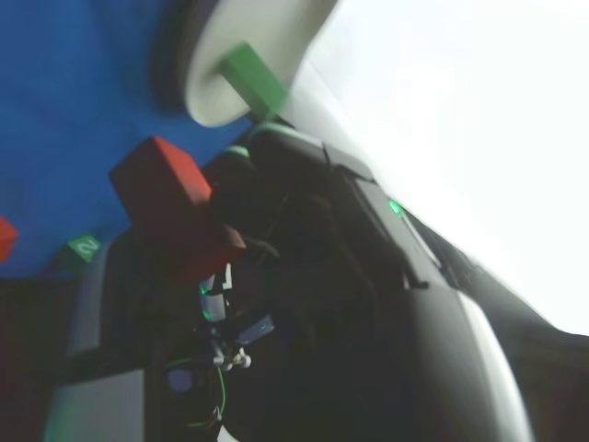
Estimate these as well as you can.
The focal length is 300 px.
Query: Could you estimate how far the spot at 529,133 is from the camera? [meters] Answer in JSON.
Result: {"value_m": 0.440}
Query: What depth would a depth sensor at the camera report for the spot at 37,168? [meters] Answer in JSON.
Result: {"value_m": 0.215}
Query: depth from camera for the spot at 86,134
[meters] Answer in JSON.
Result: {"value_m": 0.225}
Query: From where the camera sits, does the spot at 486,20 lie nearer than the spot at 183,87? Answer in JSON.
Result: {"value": false}
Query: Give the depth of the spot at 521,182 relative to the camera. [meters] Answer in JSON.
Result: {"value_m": 0.502}
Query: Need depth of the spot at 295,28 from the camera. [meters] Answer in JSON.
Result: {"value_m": 0.325}
